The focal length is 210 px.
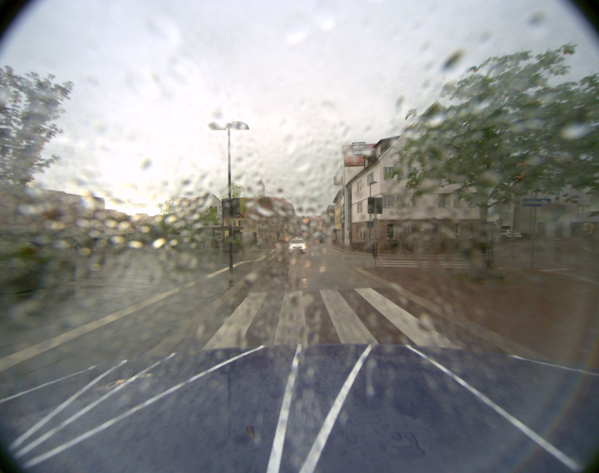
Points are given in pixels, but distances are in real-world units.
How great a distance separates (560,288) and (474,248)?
230cm

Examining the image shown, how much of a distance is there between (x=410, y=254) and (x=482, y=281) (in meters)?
14.1

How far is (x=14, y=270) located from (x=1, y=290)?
1.87 ft

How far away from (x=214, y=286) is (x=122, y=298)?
97.7 inches

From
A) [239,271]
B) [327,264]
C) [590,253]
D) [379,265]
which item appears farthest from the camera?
[590,253]

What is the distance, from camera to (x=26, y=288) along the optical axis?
18.3 ft

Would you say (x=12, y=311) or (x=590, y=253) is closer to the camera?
(x=12, y=311)

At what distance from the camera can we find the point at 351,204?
27.8 metres

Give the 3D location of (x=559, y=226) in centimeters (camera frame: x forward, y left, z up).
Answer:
(3457, -4247, 198)

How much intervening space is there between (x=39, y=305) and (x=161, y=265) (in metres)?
7.43

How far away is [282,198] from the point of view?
191 ft

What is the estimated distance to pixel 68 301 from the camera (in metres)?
5.39

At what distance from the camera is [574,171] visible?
5304 mm

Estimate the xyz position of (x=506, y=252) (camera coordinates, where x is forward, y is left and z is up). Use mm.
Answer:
(17306, -16903, -1127)

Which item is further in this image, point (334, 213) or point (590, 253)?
point (334, 213)

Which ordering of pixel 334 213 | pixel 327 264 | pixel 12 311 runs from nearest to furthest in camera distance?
pixel 12 311 → pixel 327 264 → pixel 334 213

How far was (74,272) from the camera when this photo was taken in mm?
6804

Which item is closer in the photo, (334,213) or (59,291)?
(59,291)

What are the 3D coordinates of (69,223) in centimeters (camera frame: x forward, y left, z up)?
(3969, 4367, 289)

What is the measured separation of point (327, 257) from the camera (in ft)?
59.2

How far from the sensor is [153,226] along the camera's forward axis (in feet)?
168

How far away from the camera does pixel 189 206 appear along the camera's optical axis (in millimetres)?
75469

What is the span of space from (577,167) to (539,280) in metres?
4.35
